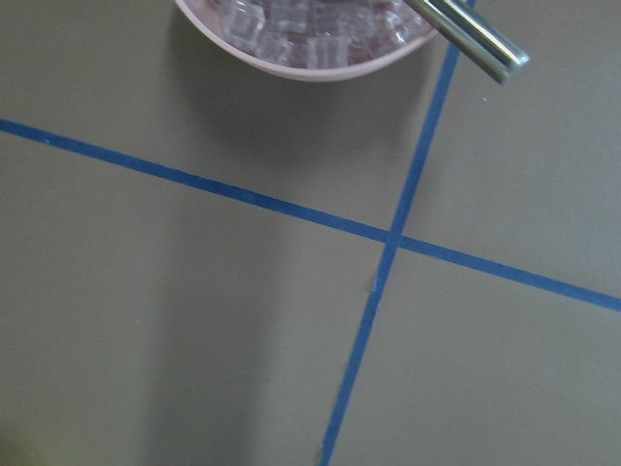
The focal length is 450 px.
What depth would a depth sensor at the camera report for point (201,243)? Measure in centimetres. 35.9 cm.
Compute the depth of point (33,324) in camera coordinates. Measure in centimetres. 36.5 cm.
How far is point (133,158) to point (594,351)? Measure in centimetres. 39.9 cm.
From the camera, how far is point (133,158)? Measure in centimetres. 35.8 cm.
